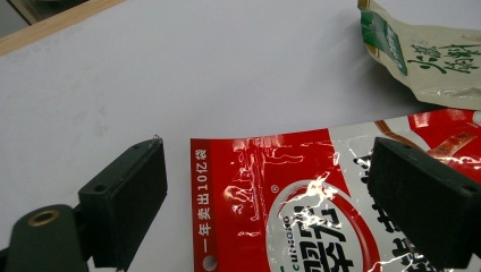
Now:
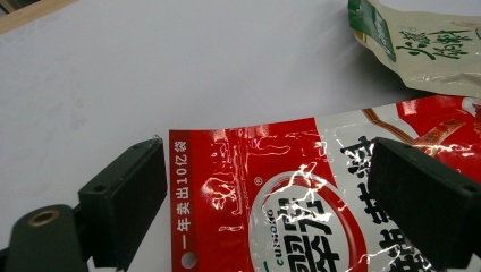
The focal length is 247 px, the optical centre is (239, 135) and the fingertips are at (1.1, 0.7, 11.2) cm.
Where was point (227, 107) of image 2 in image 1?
[243, 116]
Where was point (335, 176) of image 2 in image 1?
[348, 185]
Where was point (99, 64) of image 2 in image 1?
[120, 72]
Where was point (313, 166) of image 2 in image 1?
[327, 175]
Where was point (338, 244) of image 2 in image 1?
[352, 251]
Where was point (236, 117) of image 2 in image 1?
[251, 126]
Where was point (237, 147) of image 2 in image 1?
[254, 156]
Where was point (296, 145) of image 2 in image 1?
[310, 155]
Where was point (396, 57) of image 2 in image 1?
[408, 70]
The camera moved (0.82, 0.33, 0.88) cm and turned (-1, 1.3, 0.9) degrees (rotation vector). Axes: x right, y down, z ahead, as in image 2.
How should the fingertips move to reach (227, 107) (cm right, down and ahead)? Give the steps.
In image 1: (243, 116)
Lens distortion: small
With the camera's turn undone = (243, 116) rotated by (1, -1.3, -0.9) degrees = (237, 112)
Disparity in x = 237 - 227 = 10 px
Pixels from centre = 237 - 239 = -2 px
Depth = (focal length * move right - pixels from centre * move ahead) / disparity = (247 * 0.82 - (-2) * 0.88) / 10 = (202.54 - (-1.76)) / 10 = 204.3 / 10 = 20.4 cm
Right of the camera = (x - centre x) * depth / focal length = (227 - 239) * 20.4 / 247 = -1.0 cm
Down from the camera = (y - centre y) * depth / focal length = (107 - 135) * 20.4 / 247 = -2.3 cm
From the fingertips = (right, down, depth) - fingertips = (-1.0, -2.3, 20.4) - (1.1, 0.7, 11.2) = (-2.1, -3.0, 9.2) cm
Between the fingers? no
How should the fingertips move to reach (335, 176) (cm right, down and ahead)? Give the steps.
In image 1: (348, 185)
Lens distortion: small
With the camera's turn undone = (348, 185) rotated by (1, -1.3, -0.9) degrees = (342, 178)
Disparity in x = 342 - 335 = 7 px, too small to triangulate
Depth ≈ 15.7 cm
Right of the camera = (x - centre x) * depth / focal length = (335 - 239) * 15.7 / 247 = 6.1 cm
Down from the camera = (y - centre y) * depth / focal length = (176 - 135) * 15.7 / 247 = 2.6 cm
From the fingertips = (right, down, depth) - fingertips = (6.1, 2.6, 15.7) - (1.1, 0.7, 11.2) = (5.0, 1.9, 4.5) cm
Between the fingers? no
